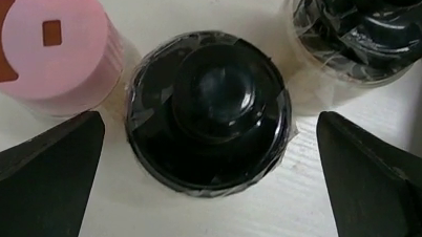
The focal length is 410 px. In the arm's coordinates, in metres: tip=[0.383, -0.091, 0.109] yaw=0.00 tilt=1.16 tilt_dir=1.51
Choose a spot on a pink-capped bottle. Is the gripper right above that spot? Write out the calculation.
Pink-capped bottle: at (51, 45)
Going straight down, the gripper lands at: (208, 121)
Error right in the picture ≈ -0.054 m
Error up in the picture ≈ 0.023 m
Picture right, in the arm's axes = (cos(yaw), sin(yaw)) = (cos(0.00), sin(0.00)) = (1.000, 0.000)
Picture up, in the arm's axes = (-sin(yaw), cos(yaw)) = (0.000, 1.000)
Move = error right * picture right + error up * picture up = -0.054 * (1.000, 0.000) + 0.023 * (0.000, 1.000) = (-0.054, 0.023) m
Goal = tip + move = (0.383, -0.091) + (-0.054, 0.023) = (0.329, -0.068) m
Length of the move = sqrt((-0.054)^2 + 0.023^2) = 0.059 m
Lined up (within 0.02 m)? 0.059 >= 0.02, so no
